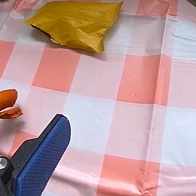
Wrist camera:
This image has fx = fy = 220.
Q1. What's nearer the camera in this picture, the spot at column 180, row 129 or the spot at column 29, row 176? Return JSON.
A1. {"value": "spot at column 29, row 176"}

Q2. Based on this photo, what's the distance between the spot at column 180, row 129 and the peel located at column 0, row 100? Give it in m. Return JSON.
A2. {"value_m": 0.193}

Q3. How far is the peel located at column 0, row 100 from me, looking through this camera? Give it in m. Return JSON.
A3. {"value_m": 0.236}

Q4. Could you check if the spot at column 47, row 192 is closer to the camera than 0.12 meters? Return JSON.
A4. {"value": false}

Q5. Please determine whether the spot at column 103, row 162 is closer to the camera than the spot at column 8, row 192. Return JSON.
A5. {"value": false}

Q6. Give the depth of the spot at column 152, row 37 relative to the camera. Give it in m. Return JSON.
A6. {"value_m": 0.245}

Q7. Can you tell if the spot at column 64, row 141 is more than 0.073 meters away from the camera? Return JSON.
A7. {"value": true}

